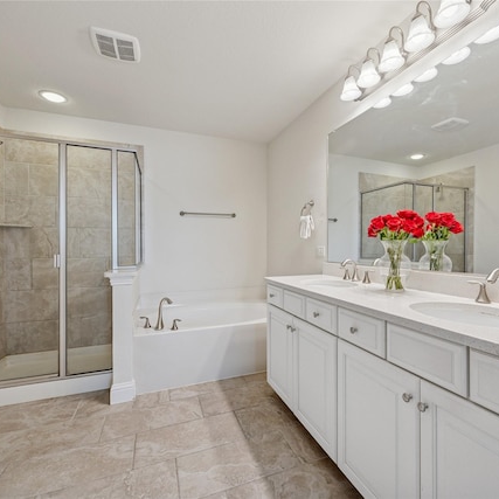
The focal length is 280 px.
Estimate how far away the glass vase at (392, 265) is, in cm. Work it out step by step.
Edges: (391, 240), (393, 291)
Physical size ≈ 27.7 cm
Apparent size = √((393 - 391)² + (291 - 240)²) = 51 px
Depth = focal length · physical size / apparent size = 280 · 27.7 / 51 = 152.1 cm
